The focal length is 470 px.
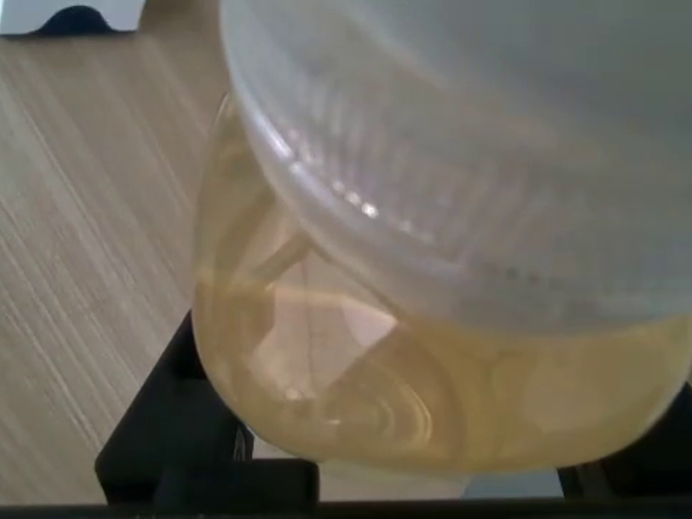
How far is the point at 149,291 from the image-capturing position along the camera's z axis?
0.34 meters

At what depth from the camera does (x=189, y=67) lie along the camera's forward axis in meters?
0.44

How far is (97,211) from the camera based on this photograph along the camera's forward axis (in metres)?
0.34

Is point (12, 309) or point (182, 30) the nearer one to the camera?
point (12, 309)

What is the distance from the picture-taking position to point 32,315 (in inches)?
11.57

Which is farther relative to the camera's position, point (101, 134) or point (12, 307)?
point (101, 134)

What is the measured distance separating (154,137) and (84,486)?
0.26m

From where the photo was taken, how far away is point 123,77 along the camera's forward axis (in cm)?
39.3

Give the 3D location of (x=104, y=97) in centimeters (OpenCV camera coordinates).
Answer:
(-19.5, -13.1, 37.6)

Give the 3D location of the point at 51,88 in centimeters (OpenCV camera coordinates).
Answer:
(-22.4, -13.0, 35.2)

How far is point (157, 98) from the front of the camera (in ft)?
1.33

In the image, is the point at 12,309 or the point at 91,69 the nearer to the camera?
the point at 12,309

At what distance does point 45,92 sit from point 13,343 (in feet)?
0.62

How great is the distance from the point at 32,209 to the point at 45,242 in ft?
0.08

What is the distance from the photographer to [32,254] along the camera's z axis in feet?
1.00

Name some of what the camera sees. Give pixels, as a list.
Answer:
- bottle [444, 346]

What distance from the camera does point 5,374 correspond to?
275 mm

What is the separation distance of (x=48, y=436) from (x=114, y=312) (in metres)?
0.09
